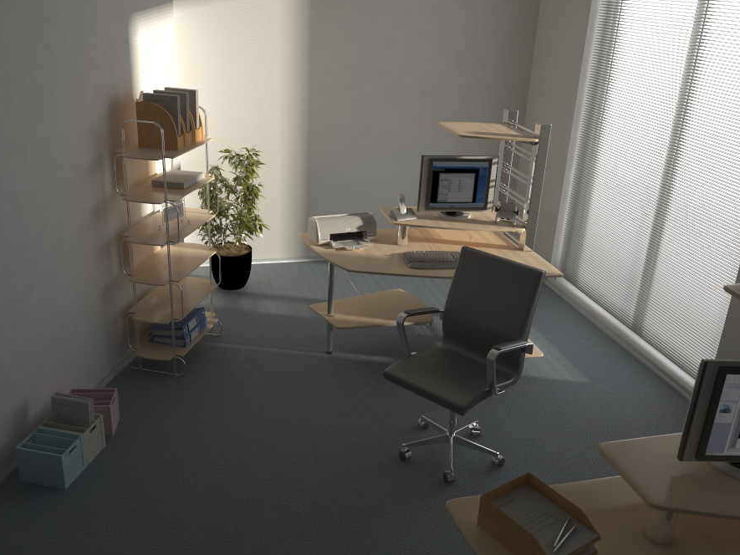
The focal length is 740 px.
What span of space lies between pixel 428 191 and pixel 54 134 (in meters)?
2.27

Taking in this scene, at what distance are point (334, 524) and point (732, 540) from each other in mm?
1716

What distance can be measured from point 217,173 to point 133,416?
1933 millimetres

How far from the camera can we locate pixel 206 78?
575 centimetres

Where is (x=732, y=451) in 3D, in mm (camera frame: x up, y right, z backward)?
(-573, 1190, -2447)

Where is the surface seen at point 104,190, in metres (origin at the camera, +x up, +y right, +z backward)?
(0.50, -1.51, -4.23)

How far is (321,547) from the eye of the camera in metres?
3.31

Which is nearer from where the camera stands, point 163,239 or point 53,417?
point 53,417

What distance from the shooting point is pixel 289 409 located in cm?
432

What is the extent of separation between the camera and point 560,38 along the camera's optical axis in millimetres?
5928

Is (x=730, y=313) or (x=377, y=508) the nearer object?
(x=377, y=508)

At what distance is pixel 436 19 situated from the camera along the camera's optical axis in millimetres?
6033

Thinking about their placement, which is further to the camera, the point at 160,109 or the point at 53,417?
the point at 160,109

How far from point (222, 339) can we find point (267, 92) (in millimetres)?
2086

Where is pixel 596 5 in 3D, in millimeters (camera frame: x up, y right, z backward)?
(2015, 1677, -5501)

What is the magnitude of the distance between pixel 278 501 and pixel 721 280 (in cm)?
288

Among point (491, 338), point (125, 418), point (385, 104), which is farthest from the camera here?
point (385, 104)

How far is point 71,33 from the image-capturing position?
12.2 feet

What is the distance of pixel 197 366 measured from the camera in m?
4.72

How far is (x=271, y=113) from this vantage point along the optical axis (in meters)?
5.98

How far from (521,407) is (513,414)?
4.2 inches

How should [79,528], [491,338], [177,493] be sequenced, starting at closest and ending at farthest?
[79,528] → [177,493] → [491,338]

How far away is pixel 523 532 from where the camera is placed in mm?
2254
